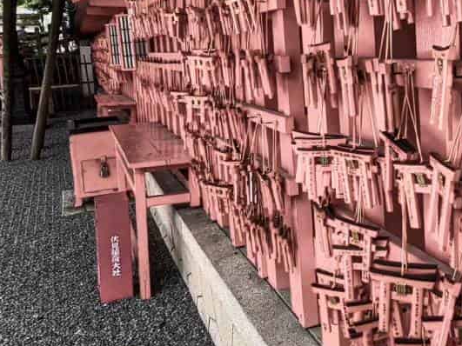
[INFO] the spot at pixel [393, 116] camera range: 1.9 m
[INFO] depth of the bench leg @ [142, 242]: 4.2 m
[INFO] farther one between the spot at pixel [100, 180] and the spot at pixel [289, 34]: The spot at pixel [100, 180]
[INFO] the spot at pixel [398, 116] camera range: 1.9 m
[INFO] the spot at pixel [393, 116] ↔ the bench leg @ [142, 242] distance: 2.9 m
[INFO] direct distance the spot at pixel [100, 180]–the spot at pixel [398, 116]: 4.7 m
